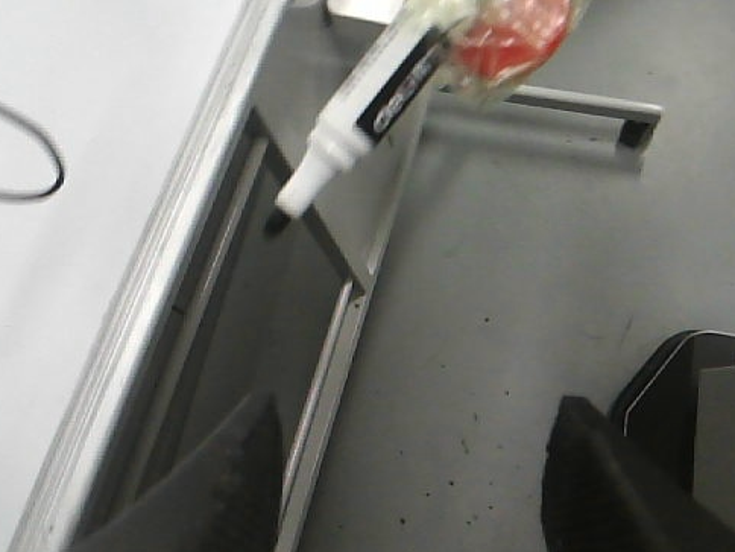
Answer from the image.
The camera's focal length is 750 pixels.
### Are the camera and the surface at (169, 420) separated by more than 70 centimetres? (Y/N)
N

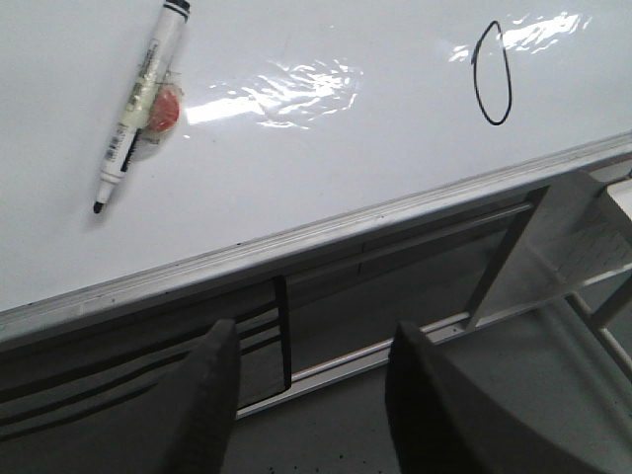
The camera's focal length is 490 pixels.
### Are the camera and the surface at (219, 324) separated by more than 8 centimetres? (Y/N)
Y

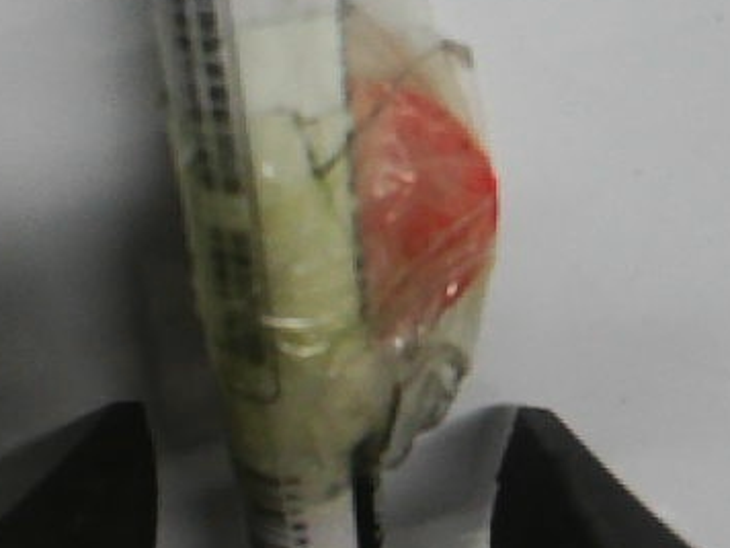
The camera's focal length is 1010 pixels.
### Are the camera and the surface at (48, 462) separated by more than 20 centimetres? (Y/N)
N

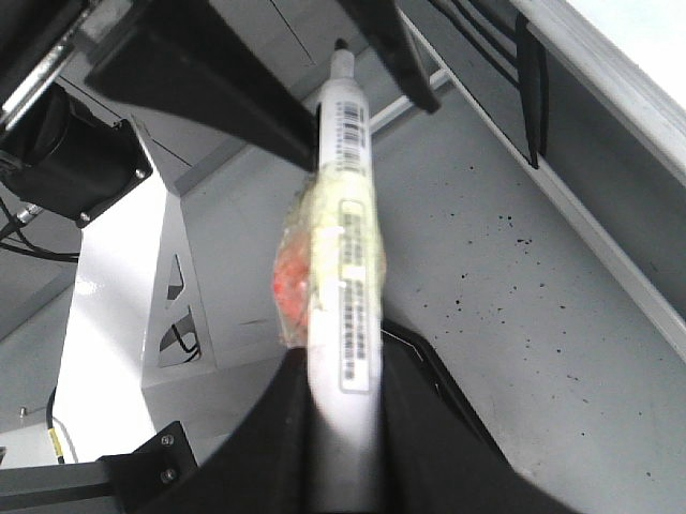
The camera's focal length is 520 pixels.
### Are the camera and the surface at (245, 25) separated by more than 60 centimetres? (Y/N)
Y

